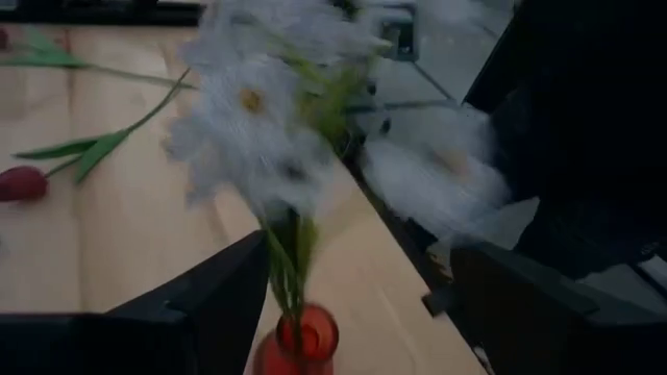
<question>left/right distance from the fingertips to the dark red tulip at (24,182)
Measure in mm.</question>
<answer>Left 337 millimeters.</answer>
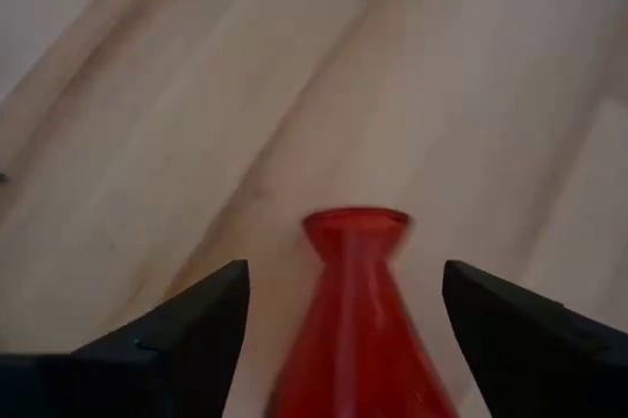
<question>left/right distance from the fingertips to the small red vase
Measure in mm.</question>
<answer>Right 8 millimeters.</answer>
